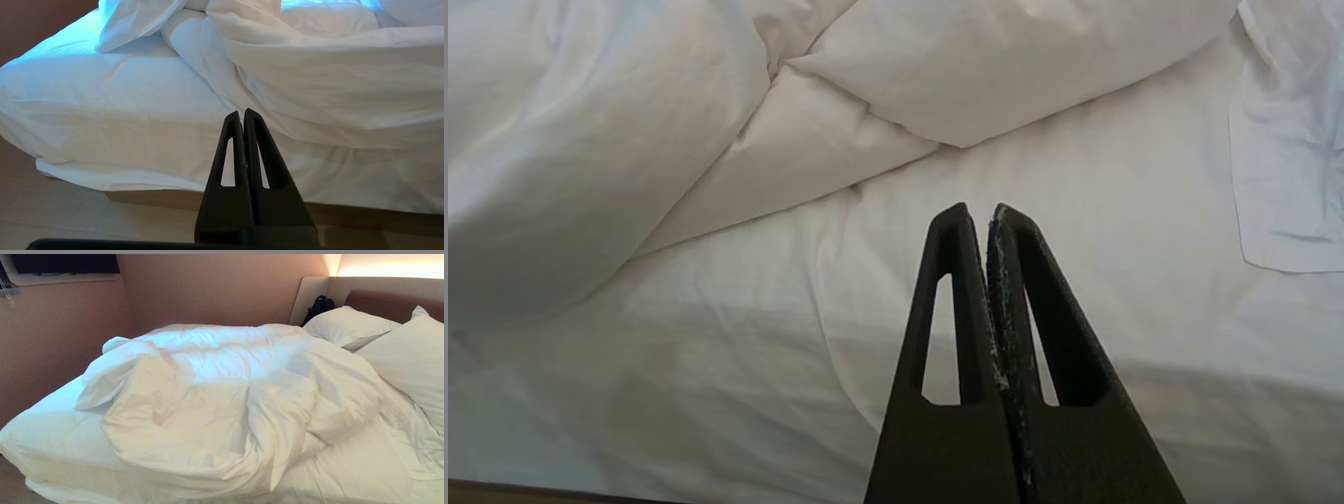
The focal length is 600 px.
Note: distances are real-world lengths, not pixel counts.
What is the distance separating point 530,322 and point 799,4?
288 mm

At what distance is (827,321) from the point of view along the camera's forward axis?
15.90 inches

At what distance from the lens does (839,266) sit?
417 mm

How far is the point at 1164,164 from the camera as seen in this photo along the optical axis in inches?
17.60

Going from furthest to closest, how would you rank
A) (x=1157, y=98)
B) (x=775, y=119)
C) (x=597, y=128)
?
(x=1157, y=98) → (x=775, y=119) → (x=597, y=128)

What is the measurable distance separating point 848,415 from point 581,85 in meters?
0.258

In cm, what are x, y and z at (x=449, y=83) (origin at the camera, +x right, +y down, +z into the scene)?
(-21.9, -8.3, 31.5)

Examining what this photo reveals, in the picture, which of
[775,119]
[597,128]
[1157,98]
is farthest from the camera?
[1157,98]

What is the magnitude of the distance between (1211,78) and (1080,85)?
146 millimetres

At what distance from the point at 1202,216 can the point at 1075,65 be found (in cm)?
14.6

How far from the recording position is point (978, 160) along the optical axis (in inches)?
18.36

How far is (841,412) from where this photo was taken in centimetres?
42.3

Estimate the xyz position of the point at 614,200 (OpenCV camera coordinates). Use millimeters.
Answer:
(-164, -30, 366)

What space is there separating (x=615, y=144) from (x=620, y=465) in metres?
0.303

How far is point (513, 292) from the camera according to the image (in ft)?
1.252

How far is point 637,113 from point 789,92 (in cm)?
10.2

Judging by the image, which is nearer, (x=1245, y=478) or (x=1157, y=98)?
(x=1245, y=478)

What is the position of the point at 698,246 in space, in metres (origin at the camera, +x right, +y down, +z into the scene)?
(-0.137, -0.004, 0.433)

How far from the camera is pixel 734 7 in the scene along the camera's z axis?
394 millimetres

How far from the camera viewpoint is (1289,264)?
0.379 m

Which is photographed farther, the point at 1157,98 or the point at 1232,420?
the point at 1157,98

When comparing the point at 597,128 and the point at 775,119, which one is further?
the point at 775,119

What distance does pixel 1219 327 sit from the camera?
0.364 m
